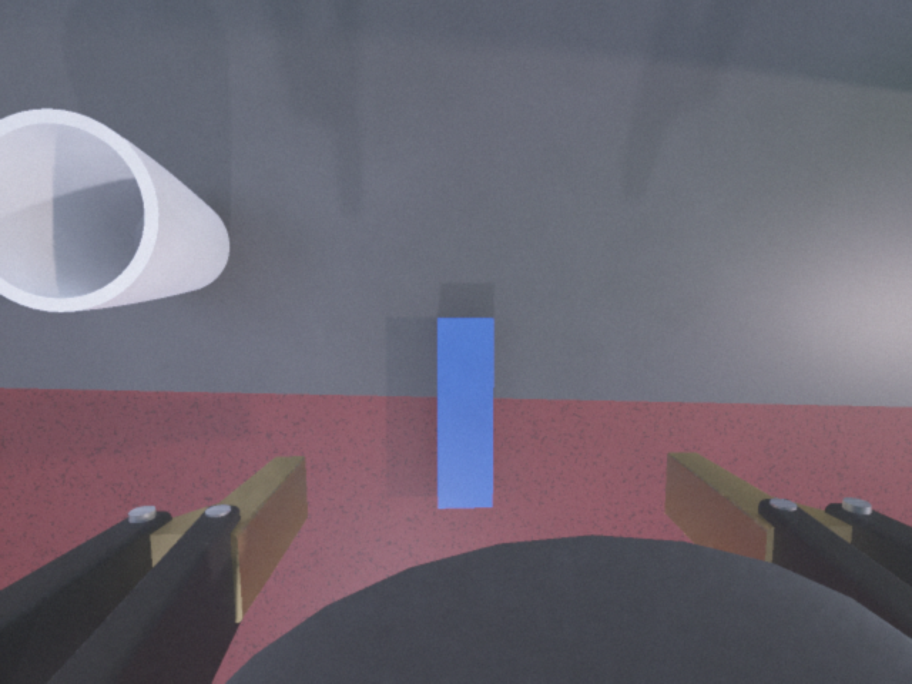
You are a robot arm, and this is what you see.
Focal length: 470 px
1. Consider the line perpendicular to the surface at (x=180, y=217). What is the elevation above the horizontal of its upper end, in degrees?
5°
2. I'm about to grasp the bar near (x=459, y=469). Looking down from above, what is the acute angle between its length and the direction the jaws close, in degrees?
90°
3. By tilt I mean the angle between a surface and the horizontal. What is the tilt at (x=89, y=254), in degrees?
82°
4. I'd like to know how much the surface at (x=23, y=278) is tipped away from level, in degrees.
86°
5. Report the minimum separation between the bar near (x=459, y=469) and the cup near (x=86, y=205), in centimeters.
10.3 centimeters
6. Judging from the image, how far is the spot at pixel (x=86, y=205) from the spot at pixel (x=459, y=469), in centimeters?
19.7 centimeters
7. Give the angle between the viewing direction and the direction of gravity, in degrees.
5°
